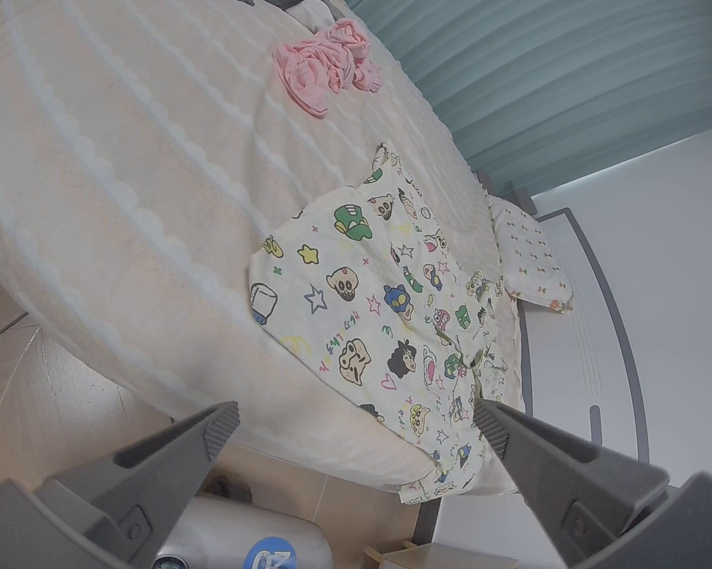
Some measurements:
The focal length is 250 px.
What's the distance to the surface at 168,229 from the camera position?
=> Approx. 15.5 cm
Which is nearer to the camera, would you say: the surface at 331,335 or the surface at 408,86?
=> The surface at 331,335
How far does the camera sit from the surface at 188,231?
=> Approx. 16.6 cm
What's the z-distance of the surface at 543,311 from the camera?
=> Approx. 100.2 cm
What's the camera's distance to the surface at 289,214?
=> Approx. 24.3 cm
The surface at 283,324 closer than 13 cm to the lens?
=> No
